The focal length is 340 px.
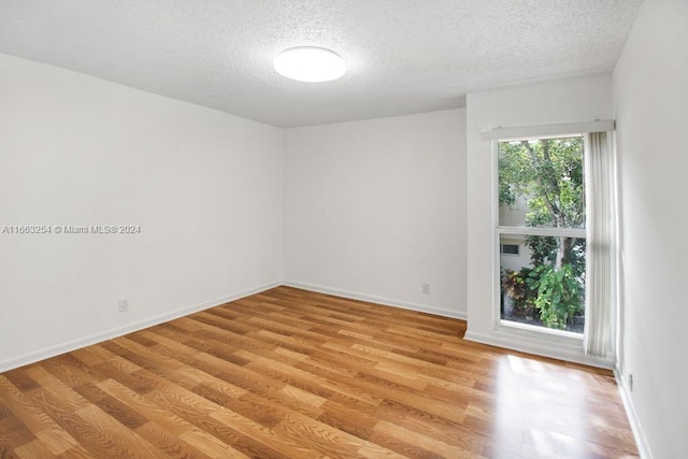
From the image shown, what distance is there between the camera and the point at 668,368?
1.47 metres

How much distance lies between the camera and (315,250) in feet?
16.8

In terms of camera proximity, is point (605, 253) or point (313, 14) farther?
point (605, 253)

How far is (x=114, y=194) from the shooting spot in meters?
3.29

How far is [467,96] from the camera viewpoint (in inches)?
132

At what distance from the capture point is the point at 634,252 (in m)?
2.11

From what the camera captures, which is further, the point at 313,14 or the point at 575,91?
the point at 575,91

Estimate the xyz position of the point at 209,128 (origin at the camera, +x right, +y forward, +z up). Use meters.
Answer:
(-1.68, 4.18, 1.26)

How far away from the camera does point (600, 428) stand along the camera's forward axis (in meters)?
2.02

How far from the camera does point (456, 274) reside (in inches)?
157

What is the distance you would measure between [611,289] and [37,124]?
492cm

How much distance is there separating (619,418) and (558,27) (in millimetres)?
2483

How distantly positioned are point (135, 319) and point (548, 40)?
14.4 feet

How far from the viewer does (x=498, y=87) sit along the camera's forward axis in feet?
10.3

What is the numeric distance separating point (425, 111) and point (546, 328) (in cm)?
268

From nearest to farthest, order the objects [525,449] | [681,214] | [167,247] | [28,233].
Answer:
[681,214], [525,449], [28,233], [167,247]

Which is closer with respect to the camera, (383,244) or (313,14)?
(313,14)

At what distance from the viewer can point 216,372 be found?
2.67 meters

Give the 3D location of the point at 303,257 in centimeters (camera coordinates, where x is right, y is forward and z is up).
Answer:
(-63, 525, -44)

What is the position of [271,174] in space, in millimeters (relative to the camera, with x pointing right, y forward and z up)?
(-1120, 5172, 846)

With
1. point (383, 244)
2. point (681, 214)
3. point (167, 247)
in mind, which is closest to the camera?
point (681, 214)

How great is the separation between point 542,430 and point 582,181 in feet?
6.90

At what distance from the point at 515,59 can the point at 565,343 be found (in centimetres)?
245
